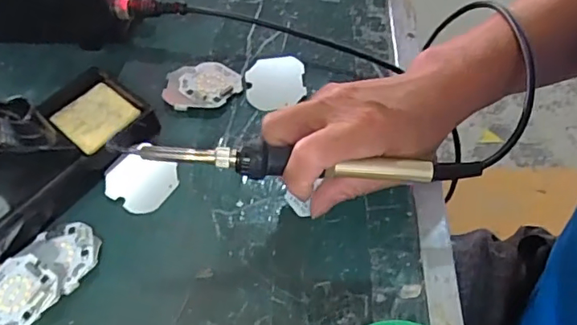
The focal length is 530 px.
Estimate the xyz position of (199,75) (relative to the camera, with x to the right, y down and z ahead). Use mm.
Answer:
(-73, -71, 436)

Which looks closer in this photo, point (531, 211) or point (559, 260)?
point (559, 260)

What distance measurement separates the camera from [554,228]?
119.3 centimetres

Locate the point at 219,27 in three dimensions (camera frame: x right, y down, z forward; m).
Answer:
(-0.061, -0.119, 0.469)

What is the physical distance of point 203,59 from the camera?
45.3 cm

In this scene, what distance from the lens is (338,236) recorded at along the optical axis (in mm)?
356

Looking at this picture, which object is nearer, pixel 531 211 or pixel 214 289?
pixel 214 289

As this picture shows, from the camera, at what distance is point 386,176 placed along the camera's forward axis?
31.7 cm

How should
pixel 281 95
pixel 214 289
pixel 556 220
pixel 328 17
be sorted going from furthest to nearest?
1. pixel 556 220
2. pixel 328 17
3. pixel 281 95
4. pixel 214 289

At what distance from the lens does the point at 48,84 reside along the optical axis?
0.438m

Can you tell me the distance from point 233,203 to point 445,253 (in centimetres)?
14.6

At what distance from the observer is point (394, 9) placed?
18.60 inches

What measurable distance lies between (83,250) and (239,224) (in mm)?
103

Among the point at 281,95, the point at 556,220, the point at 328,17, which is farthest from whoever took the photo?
the point at 556,220

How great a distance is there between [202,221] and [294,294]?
3.24 inches

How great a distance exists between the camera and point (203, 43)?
0.460 meters

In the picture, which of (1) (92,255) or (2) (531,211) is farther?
(2) (531,211)

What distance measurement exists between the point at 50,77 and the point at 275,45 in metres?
0.190

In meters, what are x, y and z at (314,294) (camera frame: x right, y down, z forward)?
(0.016, 0.083, 0.335)

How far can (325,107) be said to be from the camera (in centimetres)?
30.8

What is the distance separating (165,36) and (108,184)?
15.4cm

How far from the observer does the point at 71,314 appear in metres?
0.330

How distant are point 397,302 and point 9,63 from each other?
370 millimetres
